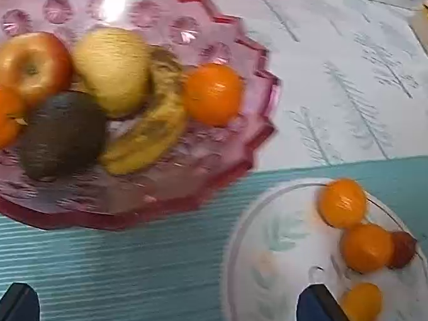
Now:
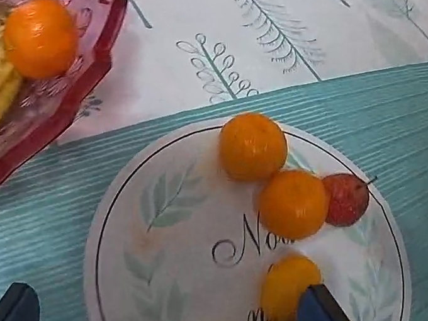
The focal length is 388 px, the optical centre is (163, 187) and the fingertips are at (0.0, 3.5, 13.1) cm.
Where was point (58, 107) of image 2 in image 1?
[240, 156]
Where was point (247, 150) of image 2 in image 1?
[343, 204]
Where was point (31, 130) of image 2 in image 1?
[205, 166]
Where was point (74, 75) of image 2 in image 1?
[239, 131]
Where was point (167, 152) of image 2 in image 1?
[283, 197]
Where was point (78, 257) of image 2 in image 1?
[217, 265]
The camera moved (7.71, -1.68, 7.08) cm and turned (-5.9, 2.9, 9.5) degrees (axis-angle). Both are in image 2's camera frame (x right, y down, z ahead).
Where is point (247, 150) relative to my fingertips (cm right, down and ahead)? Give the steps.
In image 1: (343, 204)
Lens distortion: too large to triangulate
Depth by eye ≈ 20.9 cm
Right of the camera = (x - centre x) × depth / focal length = (247 - 163) × 20.9 / 388 = 4.5 cm
Down from the camera = (y - centre y) × depth / focal length = (150 - 187) × 20.9 / 388 = -2.0 cm
From the fingertips = (right, down, depth) - fingertips = (4.5, -2.0, 20.9) - (0.0, 3.5, 13.1) = (4.5, -5.5, 7.8) cm
Between the fingers? no
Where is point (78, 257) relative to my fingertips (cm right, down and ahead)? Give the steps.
In image 1: (217, 265)
Lens distortion: small
Corrected for the turn = (217, 265) rotated by (5.9, -2.9, -9.5) degrees = (205, 216)
Parallax in x = 205 - 78 = 127 px
Pixels from centre = 205 - 163 = 42 px
Depth = (focal length × move right - pixels from centre × move ahead) / parallax = (388 × 7.71 - 42 × 7.08) / 127 = (2991.48 - 297.36) / 127 = 2694.12 / 127 = 21.2 cm
Right of the camera ≈ -4.7 cm
Down from the camera ≈ 4.0 cm
From the fingertips = (right, down, depth) - fingertips = (-4.7, 4.0, 21.2) - (0.0, 3.5, 13.1) = (-4.7, 0.5, 8.1) cm
Between the fingers? no
